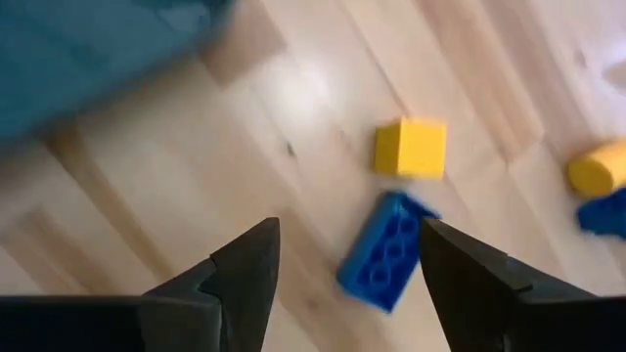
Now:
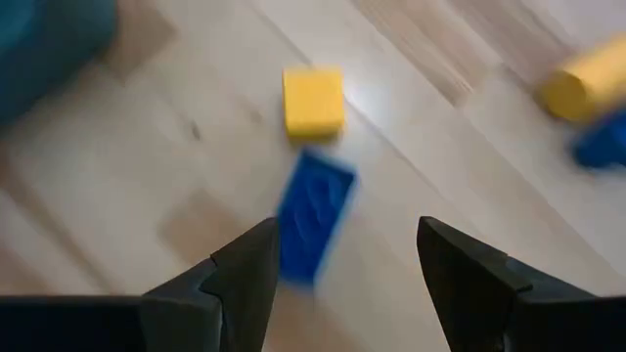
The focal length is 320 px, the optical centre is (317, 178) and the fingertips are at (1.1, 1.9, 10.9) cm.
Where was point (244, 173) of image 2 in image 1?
[329, 199]
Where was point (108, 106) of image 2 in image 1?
[202, 107]
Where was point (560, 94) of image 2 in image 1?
[587, 174]
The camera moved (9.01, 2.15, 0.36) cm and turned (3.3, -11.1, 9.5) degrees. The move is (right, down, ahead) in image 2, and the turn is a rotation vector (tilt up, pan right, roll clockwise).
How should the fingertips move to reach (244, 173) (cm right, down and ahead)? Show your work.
Match in image 1: (329, 199)
Lens distortion: small
With the camera's turn undone = (329, 199) rotated by (-3.3, 11.1, -9.5) degrees = (397, 211)
Disparity in x = 397 - 244 = 153 px
Pixels from centre = 397 - 317 = 80 px
Depth = (focal length * move right - pixels from centre * move ahead) / disparity = (320 * 9.01 - 80 * 0.36) / 153 = (2883.2 - 28.8) / 153 = 2854.4 / 153 = 18.7 cm
Right of the camera = (x - centre x) * depth / focal length = (244 - 317) * 18.7 / 320 = -4.3 cm
Down from the camera = (y - centre y) * depth / focal length = (173 - 178) * 18.7 / 320 = -0.3 cm
Offset = (right, down, depth) - fingertips = (-4.3, -0.3, 18.7) - (1.1, 1.9, 10.9) = (-5.4, -2.2, 7.8) cm
Is that point where the fingertips would close? no
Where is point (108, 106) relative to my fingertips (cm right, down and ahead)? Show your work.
Match in image 1: (202, 107)
Lens distortion: small
With the camera's turn undone = (202, 107) rotated by (-3.3, 11.1, -9.5) degrees = (261, 143)
Disparity in x = 261 - 108 = 153 px
Pixels from centre = 261 - 317 = -56 px
Depth = (focal length * move right - pixels from centre * move ahead) / disparity = (320 * 9.01 - (-56) * 0.36) / 153 = (2883.2 - (-20.16)) / 153 = 2903.36 / 153 = 19.0 cm
Right of the camera: about -12.6 cm
Down from the camera: about -4.4 cm
Offset = (right, down, depth) - fingertips = (-12.6, -4.4, 19.0) - (1.1, 1.9, 10.9) = (-13.7, -6.3, 8.1) cm
Is that point where the fingertips would close? no
